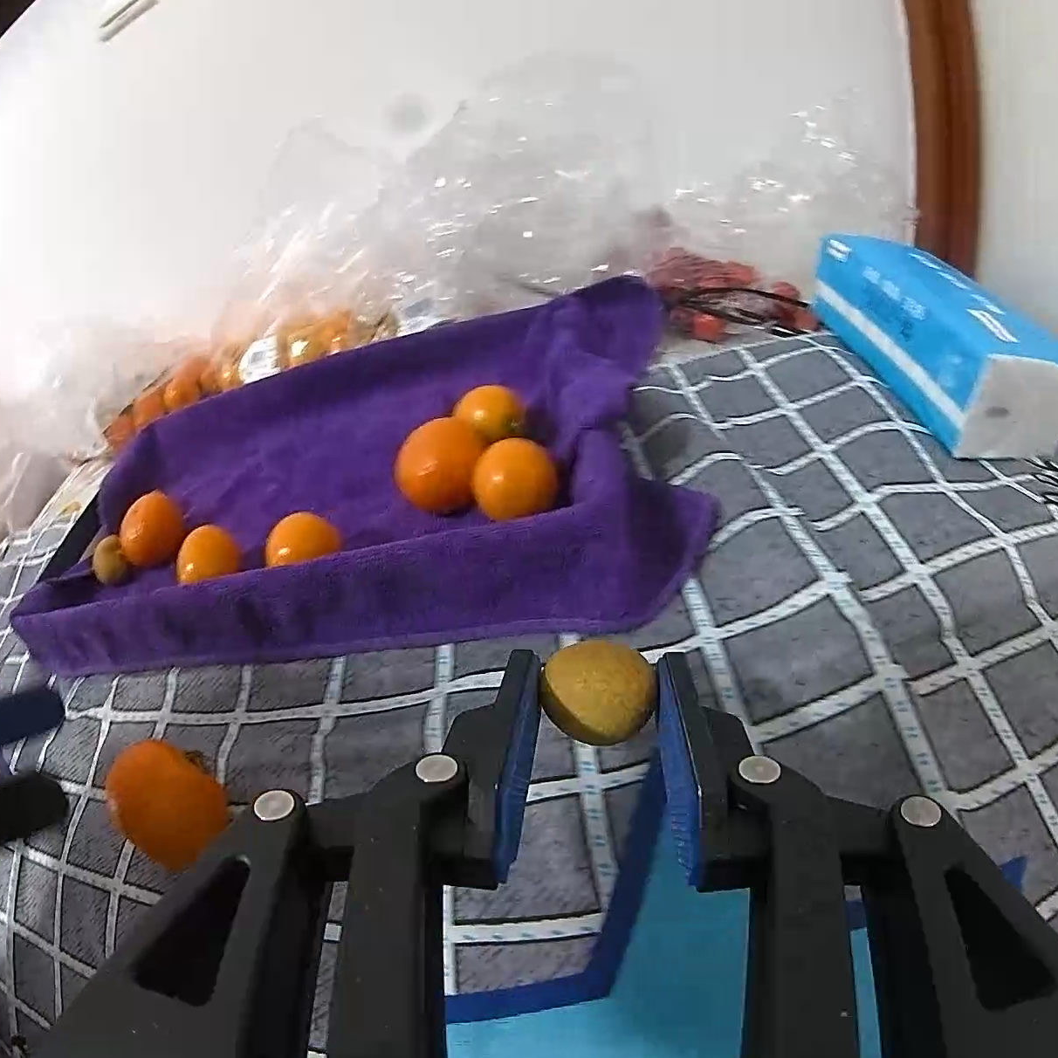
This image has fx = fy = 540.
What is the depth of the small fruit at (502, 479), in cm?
19.9
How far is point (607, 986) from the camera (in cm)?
8.8
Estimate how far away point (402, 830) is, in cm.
6.2
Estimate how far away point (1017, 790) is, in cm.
9.9
